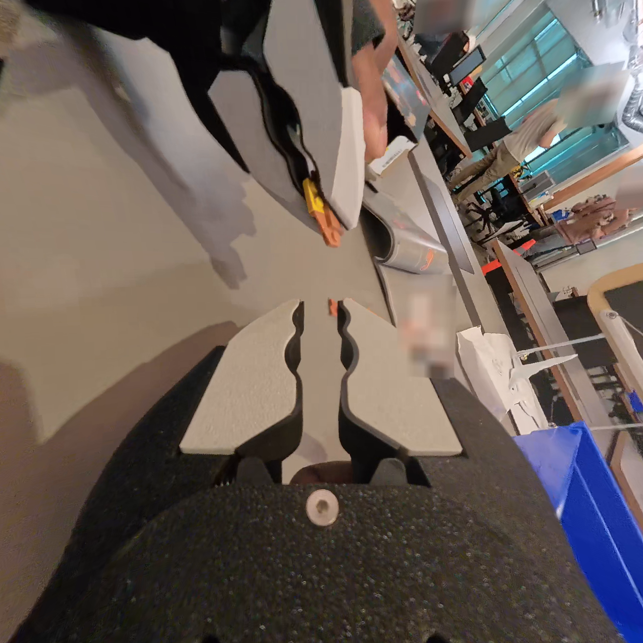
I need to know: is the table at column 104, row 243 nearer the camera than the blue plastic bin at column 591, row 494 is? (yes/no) yes
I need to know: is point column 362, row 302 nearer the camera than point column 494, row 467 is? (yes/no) no
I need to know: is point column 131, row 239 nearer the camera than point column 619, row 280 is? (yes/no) yes
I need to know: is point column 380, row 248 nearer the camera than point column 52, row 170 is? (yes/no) no
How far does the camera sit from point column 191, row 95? approximately 13.8 centimetres
